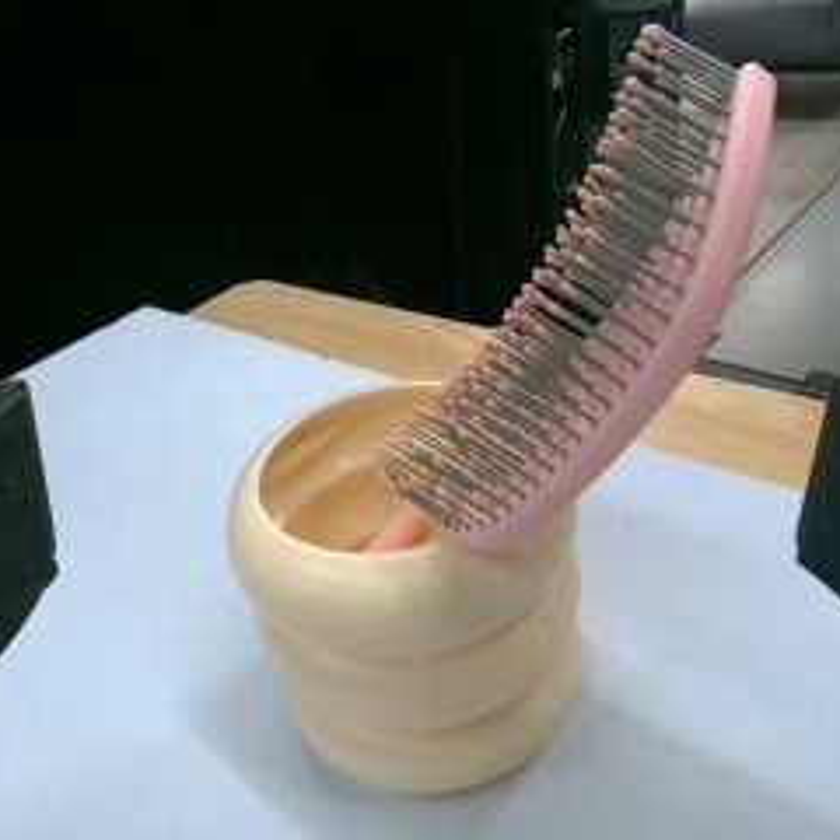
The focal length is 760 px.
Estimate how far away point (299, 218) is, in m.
1.45
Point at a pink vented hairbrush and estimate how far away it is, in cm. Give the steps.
Location: (516, 432)
Opposite edges: (452, 541), (752, 65)
Span in pixels = sqrt((752 - 452)^2 + (541 - 65)^2) = 563 px
Actual span: about 11.0 cm
Distance from the camera = focal length * actual span / span in pixels = 760 * 11.0 / 563 = 14.8 cm
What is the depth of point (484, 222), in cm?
138.9
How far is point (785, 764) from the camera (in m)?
0.23
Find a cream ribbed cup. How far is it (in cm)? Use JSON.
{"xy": [418, 638], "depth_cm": 19.5}
